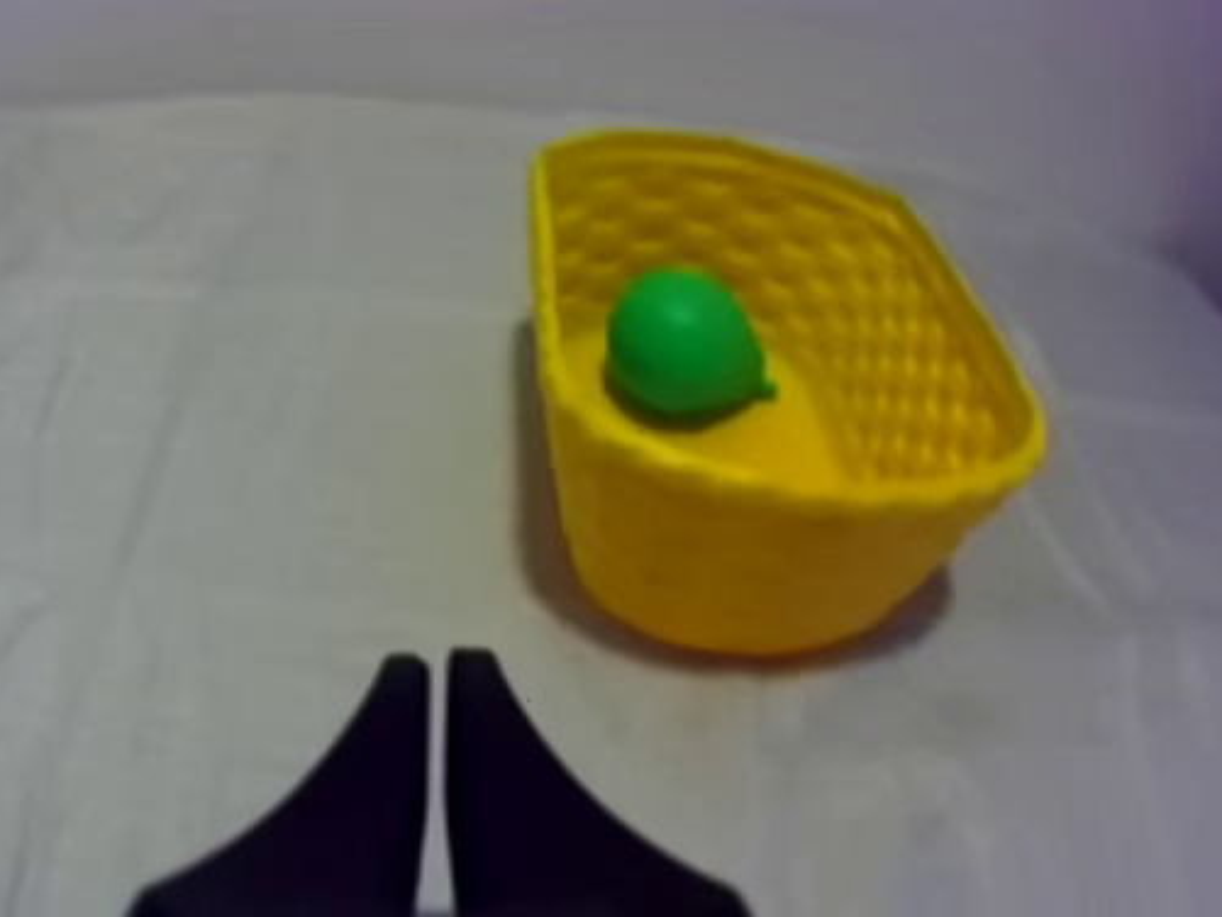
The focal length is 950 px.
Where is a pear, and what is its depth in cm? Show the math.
Pixel: (686, 345)
Opposite edges: (644, 274), (710, 423)
Size in pixels = √((710 − 644)² + (423 − 274)²) = 163 px
Physical size ≈ 6.9 cm
Depth = focal length × physical size / size in pixels = 950 × 6.9 / 163 = 40.2 cm
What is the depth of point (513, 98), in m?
0.62
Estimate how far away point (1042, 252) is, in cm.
59.9
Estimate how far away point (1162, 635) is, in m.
0.35
